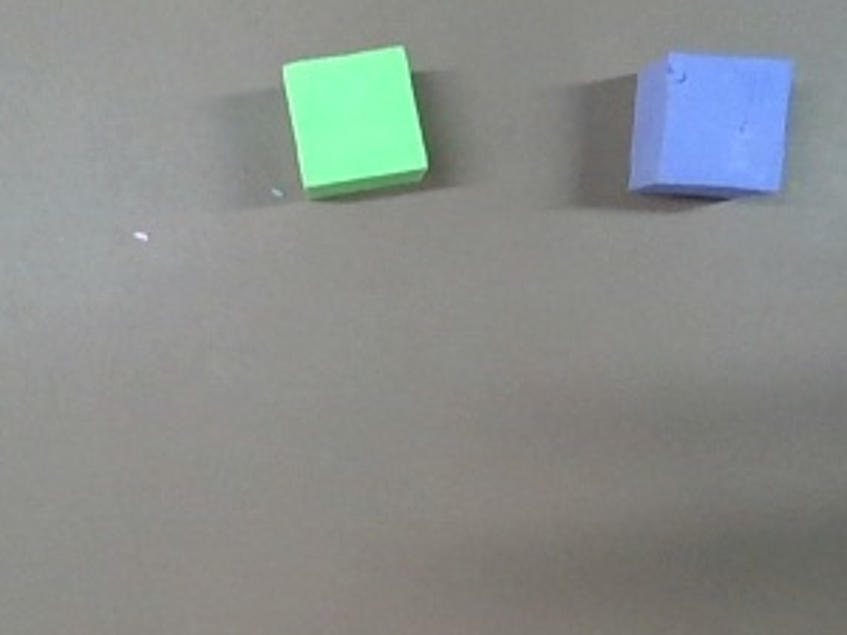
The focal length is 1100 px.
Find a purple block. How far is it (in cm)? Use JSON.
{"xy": [706, 106], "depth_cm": 52.9}
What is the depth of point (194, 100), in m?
0.588
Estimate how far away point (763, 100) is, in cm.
52.8
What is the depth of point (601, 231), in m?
0.592
